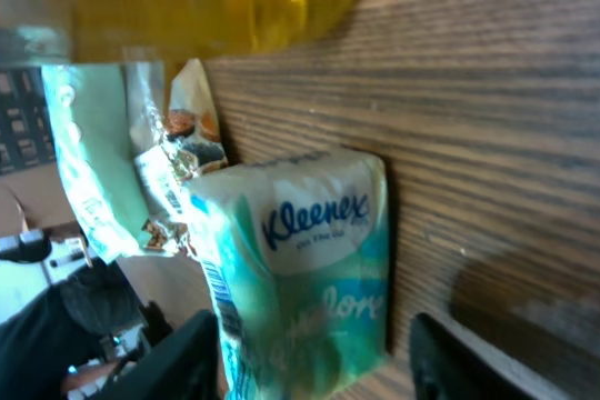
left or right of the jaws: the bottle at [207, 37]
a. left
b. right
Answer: a
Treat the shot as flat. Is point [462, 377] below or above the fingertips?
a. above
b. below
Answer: b
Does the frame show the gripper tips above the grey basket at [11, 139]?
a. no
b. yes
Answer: a
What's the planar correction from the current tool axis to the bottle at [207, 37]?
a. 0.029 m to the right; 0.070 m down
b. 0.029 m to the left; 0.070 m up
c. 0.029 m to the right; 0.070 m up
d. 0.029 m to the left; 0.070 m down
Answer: b
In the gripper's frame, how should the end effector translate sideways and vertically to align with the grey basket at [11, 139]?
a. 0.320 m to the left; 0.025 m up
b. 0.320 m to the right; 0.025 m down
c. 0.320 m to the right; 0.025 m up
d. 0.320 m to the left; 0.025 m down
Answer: d
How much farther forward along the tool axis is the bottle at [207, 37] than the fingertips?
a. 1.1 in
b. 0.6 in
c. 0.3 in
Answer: a
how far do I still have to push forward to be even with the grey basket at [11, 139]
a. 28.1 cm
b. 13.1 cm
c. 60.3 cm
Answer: a
